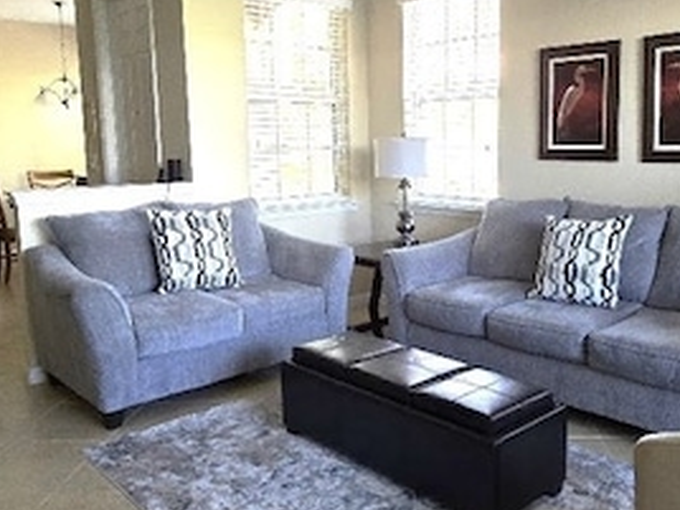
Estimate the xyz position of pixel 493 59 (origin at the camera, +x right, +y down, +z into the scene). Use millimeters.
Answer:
(1070, -1347, 4413)

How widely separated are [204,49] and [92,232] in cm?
148

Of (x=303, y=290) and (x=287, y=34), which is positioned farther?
(x=287, y=34)

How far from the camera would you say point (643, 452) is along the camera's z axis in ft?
4.91

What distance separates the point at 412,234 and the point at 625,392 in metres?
2.25

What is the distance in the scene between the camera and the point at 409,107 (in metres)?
5.05

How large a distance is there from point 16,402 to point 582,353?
2877 millimetres

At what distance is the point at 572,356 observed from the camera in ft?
9.78

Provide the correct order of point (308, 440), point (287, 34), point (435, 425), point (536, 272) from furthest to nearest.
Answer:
point (287, 34) > point (536, 272) > point (308, 440) > point (435, 425)

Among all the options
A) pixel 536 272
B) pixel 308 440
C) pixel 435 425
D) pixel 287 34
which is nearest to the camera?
pixel 435 425

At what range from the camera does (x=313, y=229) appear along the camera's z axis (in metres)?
5.24

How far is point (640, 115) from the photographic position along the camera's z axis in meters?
3.62

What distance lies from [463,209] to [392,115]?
3.35 ft

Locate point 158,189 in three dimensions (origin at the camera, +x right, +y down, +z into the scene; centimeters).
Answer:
(-115, -44, 443)

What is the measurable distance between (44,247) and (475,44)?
3022 millimetres

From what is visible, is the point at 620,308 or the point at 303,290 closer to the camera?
the point at 620,308

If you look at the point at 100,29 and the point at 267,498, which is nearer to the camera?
the point at 267,498

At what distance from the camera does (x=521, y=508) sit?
92.8 inches

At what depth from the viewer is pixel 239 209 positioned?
169 inches

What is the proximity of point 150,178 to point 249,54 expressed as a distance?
48.5 inches

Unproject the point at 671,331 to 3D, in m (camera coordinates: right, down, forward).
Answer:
(1.46, 0.33, 2.82)

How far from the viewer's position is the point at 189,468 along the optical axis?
2.86m

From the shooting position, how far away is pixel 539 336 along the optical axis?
308 centimetres
